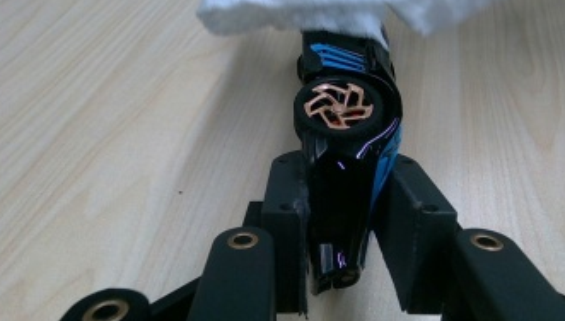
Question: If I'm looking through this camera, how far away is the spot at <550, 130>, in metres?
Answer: 0.162 metres

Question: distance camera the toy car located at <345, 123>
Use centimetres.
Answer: 7.1 centimetres

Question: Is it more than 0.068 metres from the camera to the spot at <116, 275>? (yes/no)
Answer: Yes

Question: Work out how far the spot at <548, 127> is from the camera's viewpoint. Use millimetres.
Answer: 163 millimetres

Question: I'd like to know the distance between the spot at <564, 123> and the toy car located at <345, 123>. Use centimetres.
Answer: 15.3 centimetres

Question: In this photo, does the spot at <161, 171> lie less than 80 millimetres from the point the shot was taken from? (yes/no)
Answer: No

